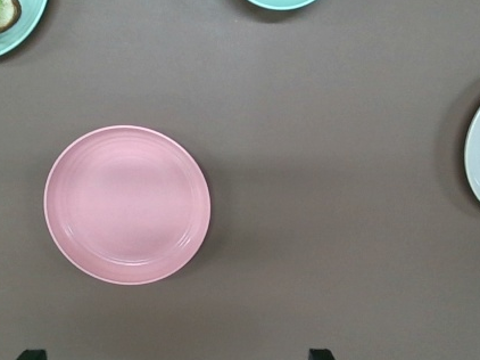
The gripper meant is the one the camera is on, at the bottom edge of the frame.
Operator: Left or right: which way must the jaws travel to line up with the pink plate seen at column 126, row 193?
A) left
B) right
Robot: A)
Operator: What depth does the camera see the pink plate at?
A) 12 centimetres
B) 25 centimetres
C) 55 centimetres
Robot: C)
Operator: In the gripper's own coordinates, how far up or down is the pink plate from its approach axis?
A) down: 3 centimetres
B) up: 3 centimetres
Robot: B)
